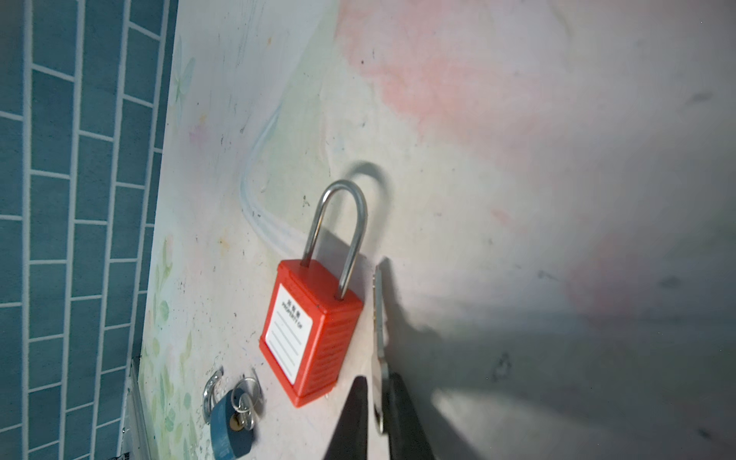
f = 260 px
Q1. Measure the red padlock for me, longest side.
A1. 8.8 centimetres

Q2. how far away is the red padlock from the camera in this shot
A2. 9.8 centimetres

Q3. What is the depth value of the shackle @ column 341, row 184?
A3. 10.7 centimetres

